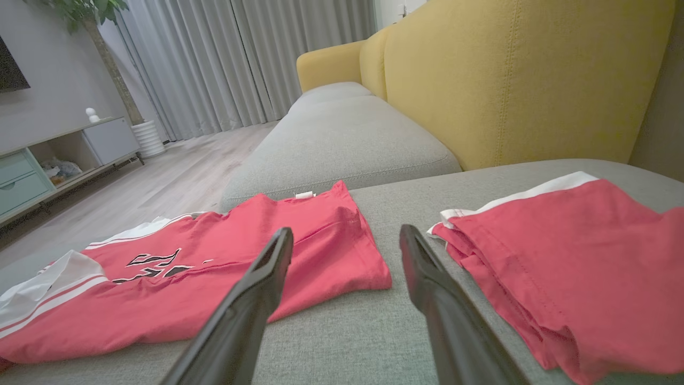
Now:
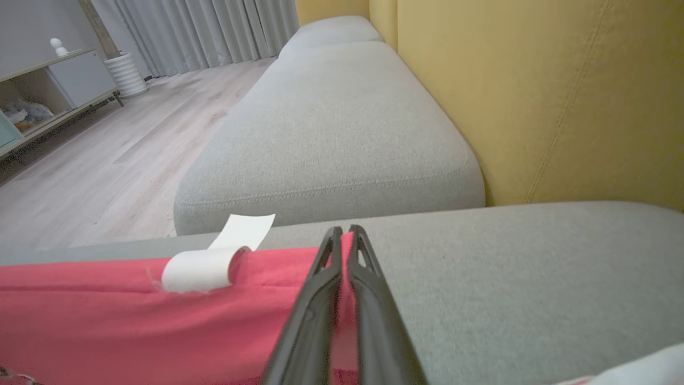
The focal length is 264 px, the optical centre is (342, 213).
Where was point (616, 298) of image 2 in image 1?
hidden
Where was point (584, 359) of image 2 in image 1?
hidden
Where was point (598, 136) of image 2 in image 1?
[530, 118]
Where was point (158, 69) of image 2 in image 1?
[176, 134]
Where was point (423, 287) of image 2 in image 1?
[417, 196]
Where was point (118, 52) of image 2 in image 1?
[142, 120]
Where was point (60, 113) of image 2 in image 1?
[88, 169]
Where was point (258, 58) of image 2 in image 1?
[266, 121]
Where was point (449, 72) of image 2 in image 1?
[427, 103]
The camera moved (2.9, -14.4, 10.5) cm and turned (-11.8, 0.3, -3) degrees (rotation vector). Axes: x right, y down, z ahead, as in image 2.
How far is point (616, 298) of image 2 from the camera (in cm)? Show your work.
In image 1: hidden, so can't triangulate
Depth ≈ 18.9 cm
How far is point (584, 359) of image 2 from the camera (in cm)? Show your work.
In image 1: hidden, so can't triangulate
Depth ≈ 15.9 cm
